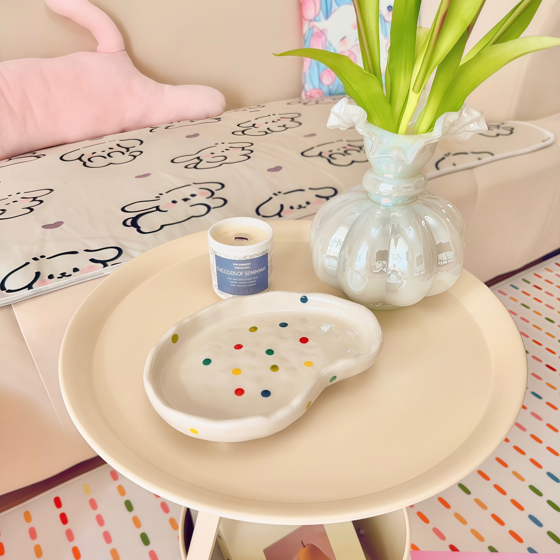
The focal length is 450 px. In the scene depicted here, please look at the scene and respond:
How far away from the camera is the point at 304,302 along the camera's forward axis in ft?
1.84

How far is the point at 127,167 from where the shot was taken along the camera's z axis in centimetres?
105

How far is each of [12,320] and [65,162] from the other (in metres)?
0.52

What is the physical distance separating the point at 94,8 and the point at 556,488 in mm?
1588

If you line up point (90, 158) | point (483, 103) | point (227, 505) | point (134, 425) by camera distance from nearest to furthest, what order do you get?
point (227, 505), point (134, 425), point (90, 158), point (483, 103)

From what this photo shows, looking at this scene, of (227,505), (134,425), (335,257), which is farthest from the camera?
(335,257)

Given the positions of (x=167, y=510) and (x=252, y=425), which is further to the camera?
(x=167, y=510)

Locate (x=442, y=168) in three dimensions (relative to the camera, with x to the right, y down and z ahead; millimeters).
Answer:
(390, -267, 1071)

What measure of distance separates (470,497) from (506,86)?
1158mm

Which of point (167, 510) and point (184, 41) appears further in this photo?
point (184, 41)

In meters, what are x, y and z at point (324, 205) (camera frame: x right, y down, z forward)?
(0.06, -0.10, 0.60)

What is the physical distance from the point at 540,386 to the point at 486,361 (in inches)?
26.6

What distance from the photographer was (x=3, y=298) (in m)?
0.68

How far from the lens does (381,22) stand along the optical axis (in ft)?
4.59

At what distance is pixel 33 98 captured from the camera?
1130mm

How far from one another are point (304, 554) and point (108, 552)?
1.33ft

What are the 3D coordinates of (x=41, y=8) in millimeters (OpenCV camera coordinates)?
(-646, -733, 1208)

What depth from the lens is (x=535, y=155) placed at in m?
1.21

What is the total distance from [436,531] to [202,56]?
1.47 metres

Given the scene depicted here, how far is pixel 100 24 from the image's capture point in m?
1.24

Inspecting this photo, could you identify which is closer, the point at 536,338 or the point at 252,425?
the point at 252,425

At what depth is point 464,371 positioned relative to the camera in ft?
1.69

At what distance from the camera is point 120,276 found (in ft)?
2.12
